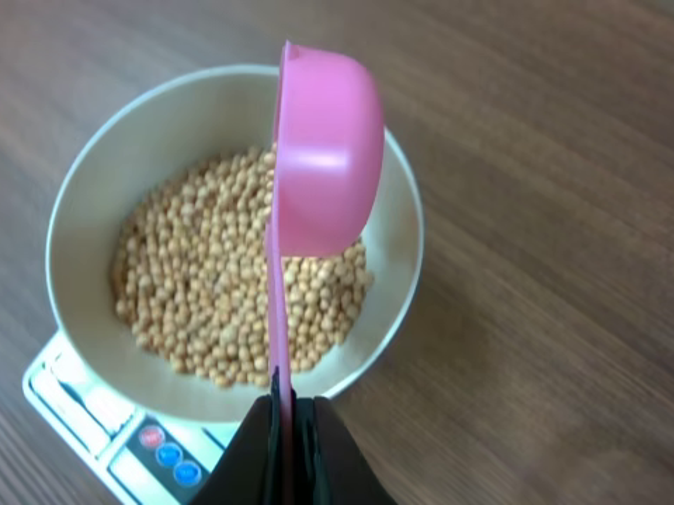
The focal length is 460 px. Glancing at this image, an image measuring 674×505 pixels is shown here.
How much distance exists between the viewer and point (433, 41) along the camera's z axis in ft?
1.152

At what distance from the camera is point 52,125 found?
1.092 feet

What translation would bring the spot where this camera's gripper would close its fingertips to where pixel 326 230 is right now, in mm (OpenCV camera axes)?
(6, -41, 45)

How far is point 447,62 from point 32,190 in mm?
322

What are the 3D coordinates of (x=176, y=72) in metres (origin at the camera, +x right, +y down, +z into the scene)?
(-0.127, -0.142, 0.346)

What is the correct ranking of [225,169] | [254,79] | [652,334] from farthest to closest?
[652,334], [225,169], [254,79]

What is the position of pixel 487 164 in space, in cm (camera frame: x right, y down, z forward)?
(10.1, -5.9, 31.8)

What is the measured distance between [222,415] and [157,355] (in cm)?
6.5

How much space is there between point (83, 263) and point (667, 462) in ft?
1.064

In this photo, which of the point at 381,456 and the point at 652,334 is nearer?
the point at 381,456

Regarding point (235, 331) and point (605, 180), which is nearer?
point (235, 331)

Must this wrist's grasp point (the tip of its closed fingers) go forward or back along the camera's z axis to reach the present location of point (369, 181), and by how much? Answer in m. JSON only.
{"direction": "forward", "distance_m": 0.039}

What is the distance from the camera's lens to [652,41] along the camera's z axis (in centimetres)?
34.7

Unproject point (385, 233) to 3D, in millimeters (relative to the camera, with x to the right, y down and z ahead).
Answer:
(23, -9, 231)

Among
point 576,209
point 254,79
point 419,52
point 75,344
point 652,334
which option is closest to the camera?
point 75,344

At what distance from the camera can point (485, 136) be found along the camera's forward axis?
32.5cm

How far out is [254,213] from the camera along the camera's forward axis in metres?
0.247

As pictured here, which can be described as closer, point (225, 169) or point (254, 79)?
point (254, 79)

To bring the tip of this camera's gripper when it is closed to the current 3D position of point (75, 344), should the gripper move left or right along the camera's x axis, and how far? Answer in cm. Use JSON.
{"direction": "left", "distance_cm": 10.0}

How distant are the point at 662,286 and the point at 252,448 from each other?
0.305m

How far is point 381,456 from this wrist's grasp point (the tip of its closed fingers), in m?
0.189

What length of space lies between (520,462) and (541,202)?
0.523 ft

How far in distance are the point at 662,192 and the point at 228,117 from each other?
278mm

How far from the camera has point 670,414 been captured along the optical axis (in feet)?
0.883

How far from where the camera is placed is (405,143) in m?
0.324

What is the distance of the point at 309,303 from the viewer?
23.5 centimetres

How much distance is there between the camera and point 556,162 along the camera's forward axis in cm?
31.8
